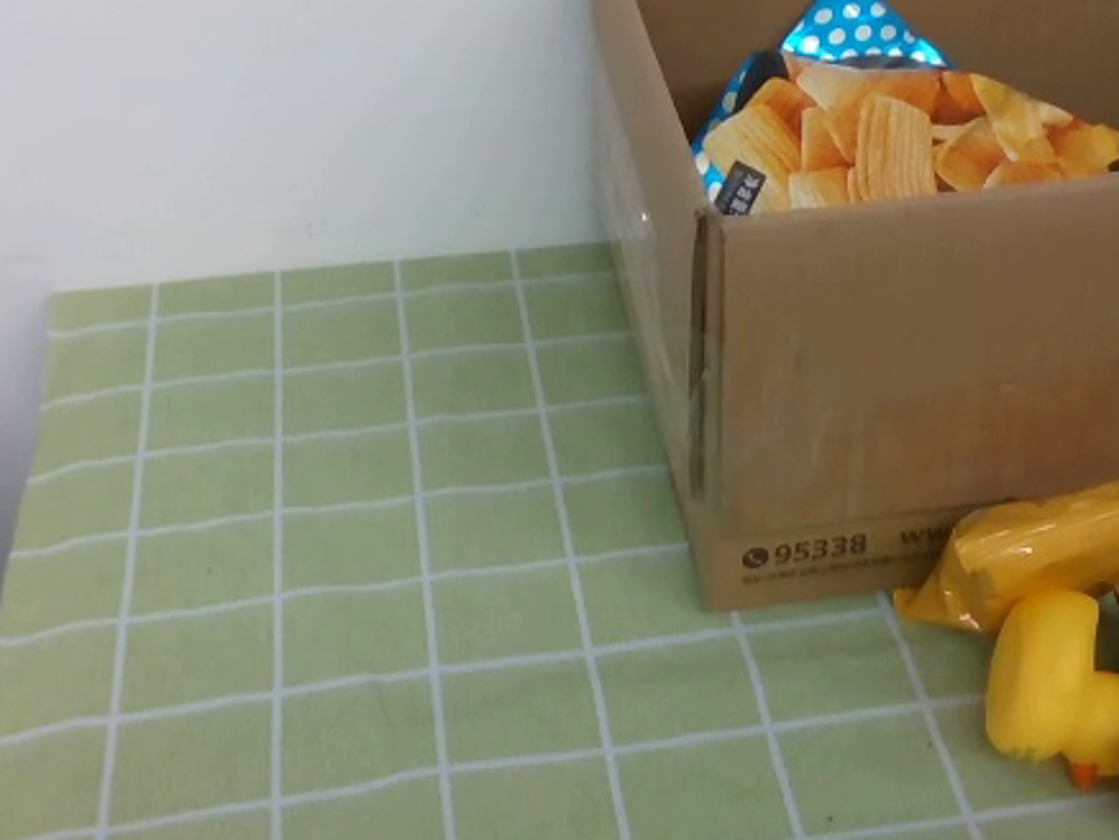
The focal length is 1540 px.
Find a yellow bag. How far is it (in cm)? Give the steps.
Location: (1079, 541)
Opposite edges: (1036, 502), (1070, 588)
Apparent size = √((1070 − 1036)² + (588 − 502)²) = 92 px
True size ≈ 2.8 cm
Distance from the camera = focal length × true size ÷ apparent size = 1540 × 2.8 ÷ 92 = 46.9 cm
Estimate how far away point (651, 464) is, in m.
0.556
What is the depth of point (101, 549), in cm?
52.8
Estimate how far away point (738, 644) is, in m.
0.491
